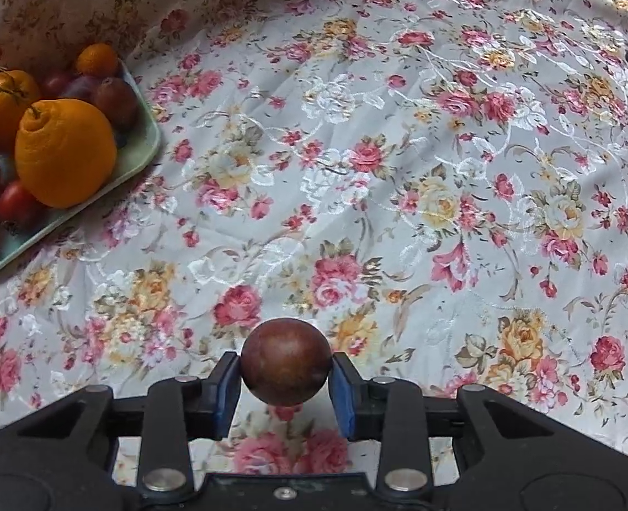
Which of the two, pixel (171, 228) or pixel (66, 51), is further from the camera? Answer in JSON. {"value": "pixel (66, 51)"}
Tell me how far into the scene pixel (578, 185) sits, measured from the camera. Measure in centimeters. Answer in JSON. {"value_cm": 22.2}
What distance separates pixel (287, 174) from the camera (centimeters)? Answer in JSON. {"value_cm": 23.8}
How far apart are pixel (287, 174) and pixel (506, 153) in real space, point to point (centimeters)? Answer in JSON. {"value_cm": 13.9}
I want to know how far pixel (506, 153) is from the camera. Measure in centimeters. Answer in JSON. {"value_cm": 23.6}
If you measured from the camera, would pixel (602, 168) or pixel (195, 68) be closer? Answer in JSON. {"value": "pixel (602, 168)"}
